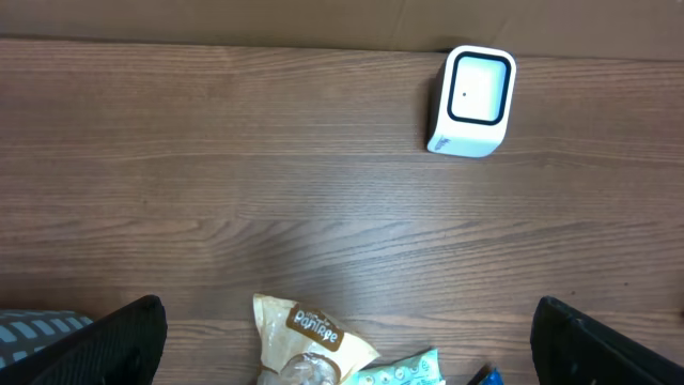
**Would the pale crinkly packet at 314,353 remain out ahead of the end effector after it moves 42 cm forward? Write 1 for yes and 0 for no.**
0

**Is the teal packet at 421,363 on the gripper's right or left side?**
Right, judging by the image.

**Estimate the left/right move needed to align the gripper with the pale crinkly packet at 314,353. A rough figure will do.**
For the pale crinkly packet at 314,353: 3 cm left.

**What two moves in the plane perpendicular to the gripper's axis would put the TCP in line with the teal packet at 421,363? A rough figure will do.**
To line the gripper up with the teal packet at 421,363 in its own frame, it should move 9 cm right and 29 cm down.

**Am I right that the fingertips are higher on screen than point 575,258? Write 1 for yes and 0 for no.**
0.

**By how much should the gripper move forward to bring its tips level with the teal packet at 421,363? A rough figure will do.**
21 cm forward.

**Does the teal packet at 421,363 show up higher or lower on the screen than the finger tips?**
In the 2D image, the teal packet at 421,363 appears lower than the finger tips.

